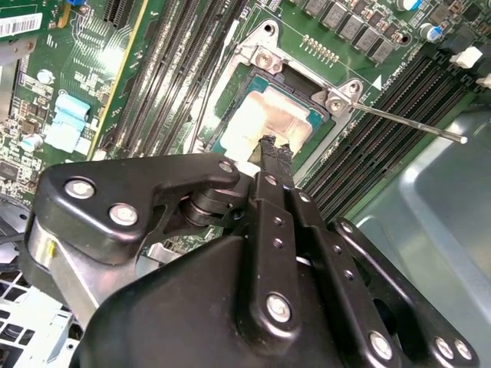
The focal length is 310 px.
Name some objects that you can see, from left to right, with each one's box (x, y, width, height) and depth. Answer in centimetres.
green motherboard: [0, 0, 491, 219]; 16.7 cm
green circuit board: [0, 0, 491, 203]; 16.4 cm
white plastic grid: [0, 201, 78, 167]; 22.4 cm

